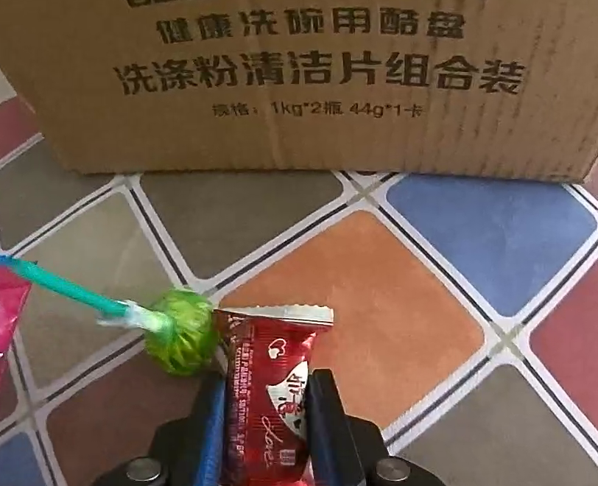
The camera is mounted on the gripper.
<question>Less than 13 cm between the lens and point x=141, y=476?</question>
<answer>yes</answer>
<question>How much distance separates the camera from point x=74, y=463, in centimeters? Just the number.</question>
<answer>12.4</answer>
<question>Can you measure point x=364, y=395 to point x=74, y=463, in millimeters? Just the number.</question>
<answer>97</answer>
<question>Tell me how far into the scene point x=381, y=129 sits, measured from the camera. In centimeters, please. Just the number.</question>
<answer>15.2</answer>
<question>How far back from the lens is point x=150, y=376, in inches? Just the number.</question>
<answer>5.5</answer>
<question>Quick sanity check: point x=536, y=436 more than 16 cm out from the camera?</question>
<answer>no</answer>
